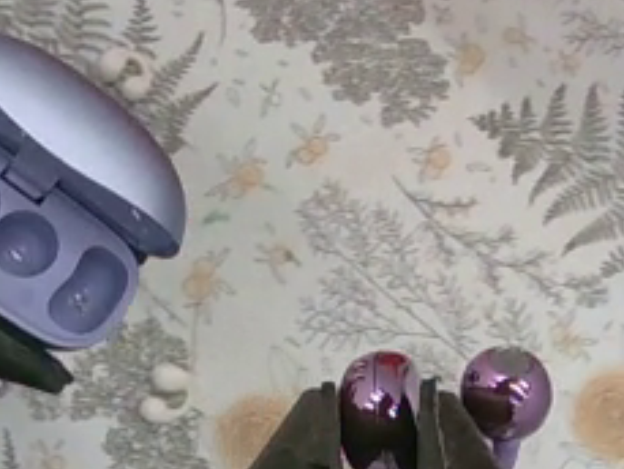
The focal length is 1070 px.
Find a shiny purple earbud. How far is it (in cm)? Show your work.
Position in the image: (508, 385)
Endpoints: (482, 352), (532, 433)
Apparent size = sqrt((532 - 482)**2 + (433 - 352)**2) = 95 px
Physical size ~ 1.3 cm
Distance from the camera = focal length * physical size / apparent size = 1070 * 1.3 / 95 = 14.6 cm
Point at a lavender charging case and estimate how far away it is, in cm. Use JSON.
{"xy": [12, 173], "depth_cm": 21.5}
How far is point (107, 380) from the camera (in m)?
0.492
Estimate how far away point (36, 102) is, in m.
0.198
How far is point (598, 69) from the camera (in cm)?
56.0
